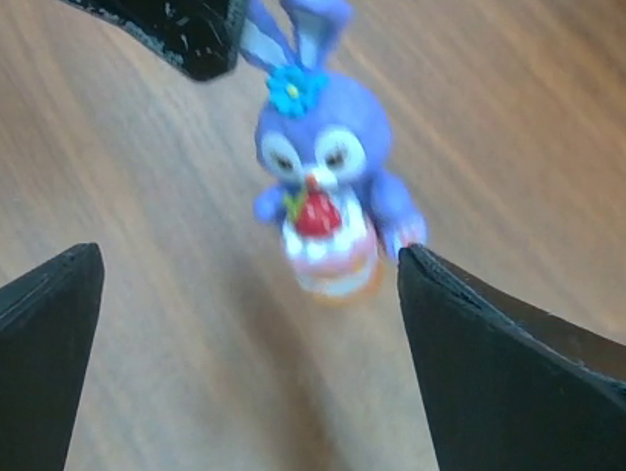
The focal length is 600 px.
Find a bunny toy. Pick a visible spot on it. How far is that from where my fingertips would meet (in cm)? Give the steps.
Where the fingertips would meet: pixel (246, 256), depth ≈ 14.9 cm
Bunny toy: pixel (336, 205), depth ≈ 15.7 cm
Forward = object depth − fingertip depth = 15.7 − 14.9 = 0.8 cm
Right of the fingertips ≈ 2.4 cm
Down from the fingertips ≈ -1.2 cm
Total distance = √(forward² + right² + down²) = √(0.8² + 2.4² + (-1.2)²) = 2.8 cm
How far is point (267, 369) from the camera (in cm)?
26.0
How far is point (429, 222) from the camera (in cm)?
27.6
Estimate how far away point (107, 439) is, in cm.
25.5
